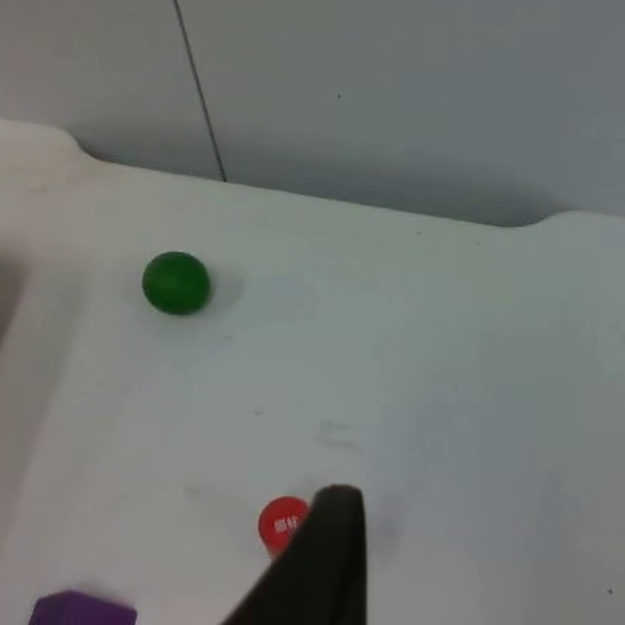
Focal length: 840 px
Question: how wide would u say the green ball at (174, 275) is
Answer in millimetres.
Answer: 44 mm

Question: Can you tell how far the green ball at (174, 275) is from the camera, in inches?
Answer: 22.6 in

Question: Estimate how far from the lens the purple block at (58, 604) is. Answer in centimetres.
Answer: 46.2 cm

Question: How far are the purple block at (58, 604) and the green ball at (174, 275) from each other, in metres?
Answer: 0.218 m

